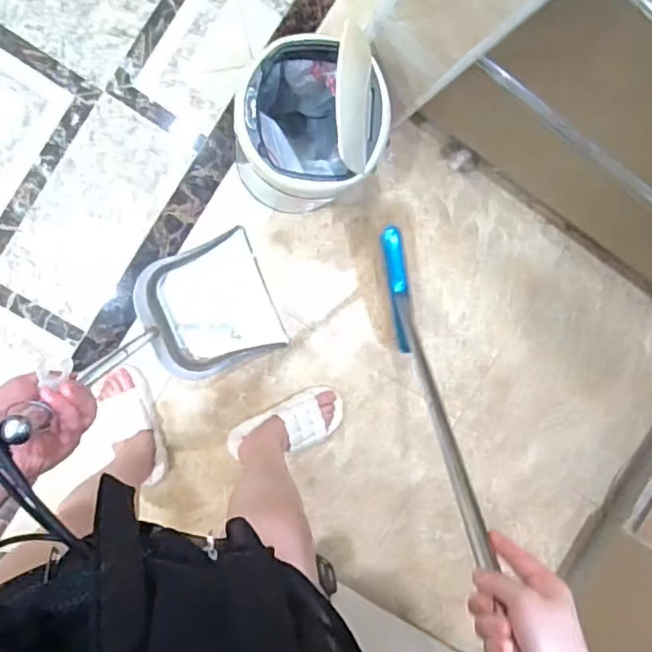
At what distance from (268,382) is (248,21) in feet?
2.440

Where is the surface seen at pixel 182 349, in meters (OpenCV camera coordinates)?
(-0.299, 0.049, 1.187)

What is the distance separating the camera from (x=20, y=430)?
1.272ft

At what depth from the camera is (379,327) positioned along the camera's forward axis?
125.3 centimetres

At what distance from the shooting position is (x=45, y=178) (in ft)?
3.728

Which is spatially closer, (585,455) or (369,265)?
(369,265)

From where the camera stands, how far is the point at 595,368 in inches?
53.41

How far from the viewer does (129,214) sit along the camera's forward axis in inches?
45.42

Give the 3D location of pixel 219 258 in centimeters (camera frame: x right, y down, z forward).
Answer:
(-22.2, -14.1, 119.2)

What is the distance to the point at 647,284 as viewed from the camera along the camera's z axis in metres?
1.342

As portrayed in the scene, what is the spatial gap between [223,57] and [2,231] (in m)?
0.562

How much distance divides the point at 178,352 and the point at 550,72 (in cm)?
122.4

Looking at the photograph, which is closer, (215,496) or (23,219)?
(23,219)

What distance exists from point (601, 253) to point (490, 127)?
391 mm

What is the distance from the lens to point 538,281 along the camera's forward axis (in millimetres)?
1304

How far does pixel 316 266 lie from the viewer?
48.11 inches

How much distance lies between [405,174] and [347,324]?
349mm

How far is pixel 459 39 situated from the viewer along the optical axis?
735 millimetres

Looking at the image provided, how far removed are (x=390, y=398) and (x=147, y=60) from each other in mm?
871

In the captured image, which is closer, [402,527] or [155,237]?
[155,237]

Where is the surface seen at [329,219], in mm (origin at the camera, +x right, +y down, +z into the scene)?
(8, -225, 1208)
